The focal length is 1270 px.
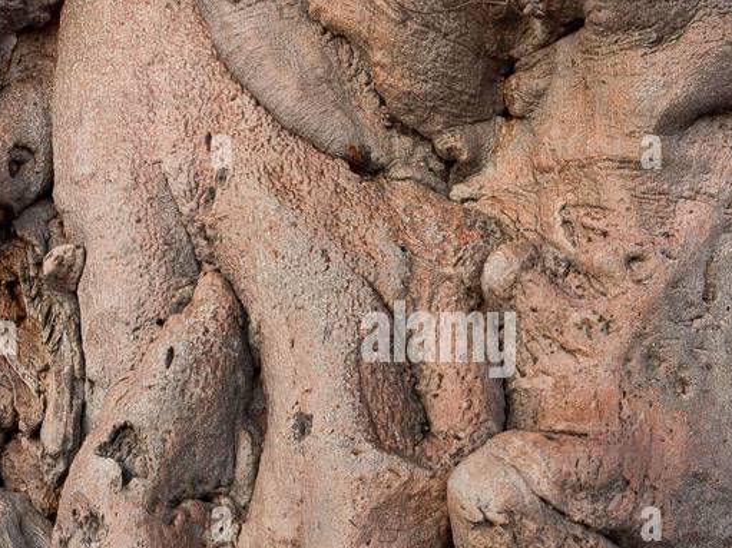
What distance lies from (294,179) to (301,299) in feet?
1.47

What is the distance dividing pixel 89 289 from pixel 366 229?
0.94 meters

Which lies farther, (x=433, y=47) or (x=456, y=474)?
(x=433, y=47)

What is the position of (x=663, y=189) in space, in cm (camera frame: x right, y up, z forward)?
(92, 26, 391)

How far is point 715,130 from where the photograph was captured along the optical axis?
156 inches

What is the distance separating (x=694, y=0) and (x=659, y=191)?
1.85 feet

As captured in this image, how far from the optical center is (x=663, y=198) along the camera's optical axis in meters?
3.91

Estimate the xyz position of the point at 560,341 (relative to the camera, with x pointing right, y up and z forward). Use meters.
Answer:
(0.59, -0.21, 3.85)

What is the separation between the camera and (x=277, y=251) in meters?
4.01

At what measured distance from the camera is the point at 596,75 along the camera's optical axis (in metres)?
3.99

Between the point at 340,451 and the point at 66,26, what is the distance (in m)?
1.88

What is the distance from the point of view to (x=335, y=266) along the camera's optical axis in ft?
13.0

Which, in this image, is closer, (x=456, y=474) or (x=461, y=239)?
(x=456, y=474)

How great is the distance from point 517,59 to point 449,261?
0.72 metres

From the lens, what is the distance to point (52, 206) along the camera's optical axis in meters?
4.58

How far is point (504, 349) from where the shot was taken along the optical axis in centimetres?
396

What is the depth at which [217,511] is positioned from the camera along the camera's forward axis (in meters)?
3.91

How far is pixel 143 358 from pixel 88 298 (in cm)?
40

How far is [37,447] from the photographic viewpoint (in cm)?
463

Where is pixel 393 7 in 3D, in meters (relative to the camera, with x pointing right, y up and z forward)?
(0.09, 0.83, 4.13)
